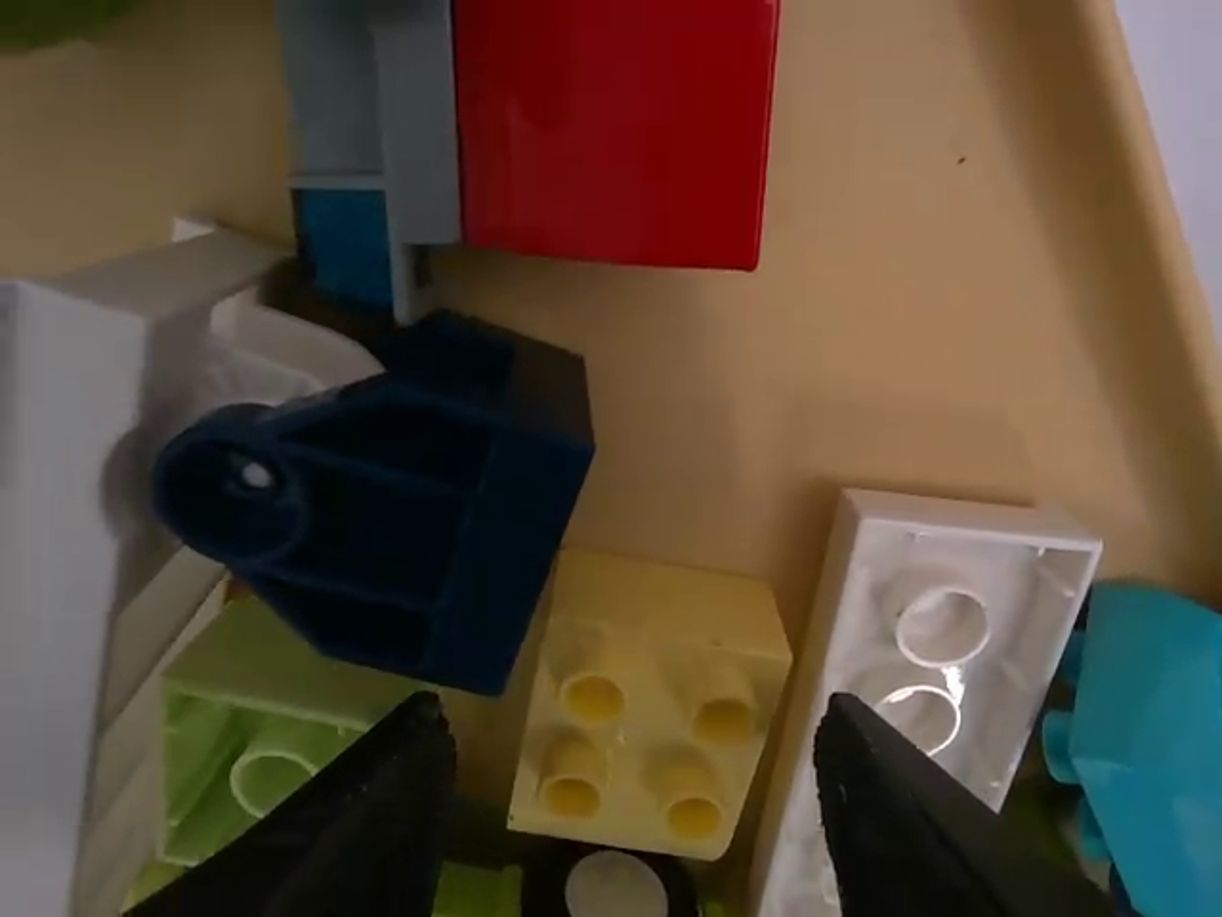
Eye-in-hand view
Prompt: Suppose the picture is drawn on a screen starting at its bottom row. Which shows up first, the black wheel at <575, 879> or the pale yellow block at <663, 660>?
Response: the black wheel

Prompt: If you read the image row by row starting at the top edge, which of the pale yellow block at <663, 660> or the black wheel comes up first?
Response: the pale yellow block

